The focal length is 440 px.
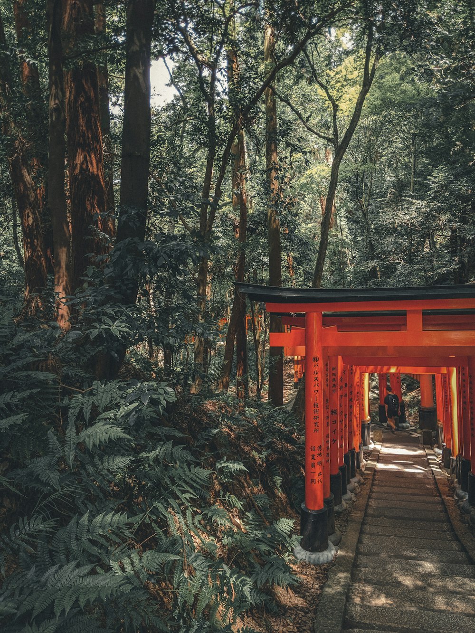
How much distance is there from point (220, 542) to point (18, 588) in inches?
98.9

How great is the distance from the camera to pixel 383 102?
1911 centimetres

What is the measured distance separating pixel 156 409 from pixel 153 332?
0.75m

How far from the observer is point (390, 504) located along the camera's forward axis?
909 cm

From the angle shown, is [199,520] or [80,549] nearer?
[80,549]

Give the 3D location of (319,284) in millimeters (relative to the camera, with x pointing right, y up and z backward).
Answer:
(2139, 838, -11438)

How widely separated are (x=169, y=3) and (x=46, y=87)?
13.9 ft

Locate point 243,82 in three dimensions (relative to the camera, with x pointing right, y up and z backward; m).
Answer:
(0.12, 4.58, -8.63)

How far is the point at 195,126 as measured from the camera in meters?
8.36

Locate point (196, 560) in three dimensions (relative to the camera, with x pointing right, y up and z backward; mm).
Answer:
(-320, -1922, -3477)

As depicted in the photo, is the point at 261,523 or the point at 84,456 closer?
the point at 84,456

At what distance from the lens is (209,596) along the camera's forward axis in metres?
3.30

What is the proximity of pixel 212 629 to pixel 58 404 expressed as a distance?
2039mm

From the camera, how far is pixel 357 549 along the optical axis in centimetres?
663

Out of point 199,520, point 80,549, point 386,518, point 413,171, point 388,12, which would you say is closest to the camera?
point 80,549

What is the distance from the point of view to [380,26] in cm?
1013

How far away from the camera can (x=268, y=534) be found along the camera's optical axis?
5.22 metres

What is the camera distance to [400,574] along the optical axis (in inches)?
222

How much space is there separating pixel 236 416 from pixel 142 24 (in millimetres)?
5069

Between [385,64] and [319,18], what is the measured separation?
1148cm

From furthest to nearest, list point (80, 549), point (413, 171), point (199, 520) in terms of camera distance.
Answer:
point (413, 171) → point (199, 520) → point (80, 549)

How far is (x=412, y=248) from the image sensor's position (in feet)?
58.5

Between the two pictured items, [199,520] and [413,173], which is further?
[413,173]
